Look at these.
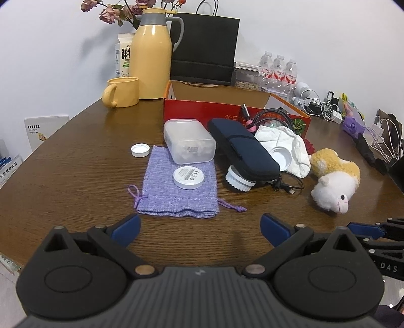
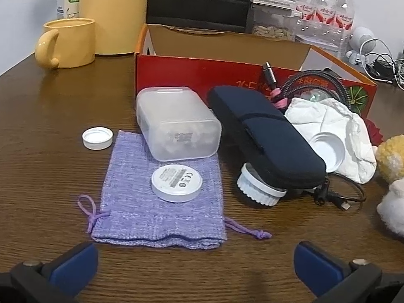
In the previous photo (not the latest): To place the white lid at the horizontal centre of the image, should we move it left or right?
right
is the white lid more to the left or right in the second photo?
left
